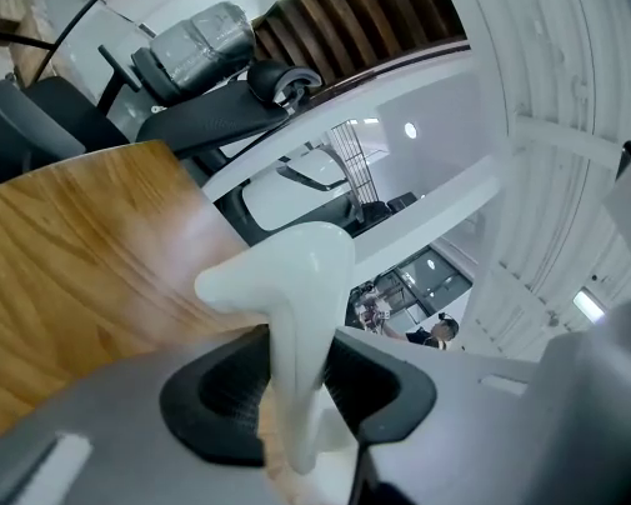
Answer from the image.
<question>Looking at this photo, what's the depth of the black office chair seen at column 208, row 119?</question>
<answer>36 centimetres</answer>
<question>What depth does the camera see the point at column 170, row 90 at?</question>
<answer>98 centimetres</answer>
<question>Can you tell me whether the point at column 396, row 185 or the point at column 389, row 211 is closer to the camera?</question>
<answer>The point at column 389, row 211</answer>
<question>Please tell me whether the point at column 346, row 136 or the point at column 447, row 151 is farther from the camera.</question>
<answer>The point at column 346, row 136</answer>
<question>How far does the point at column 439, row 296 lie from the point of view of this shot?</question>
<answer>566 centimetres</answer>
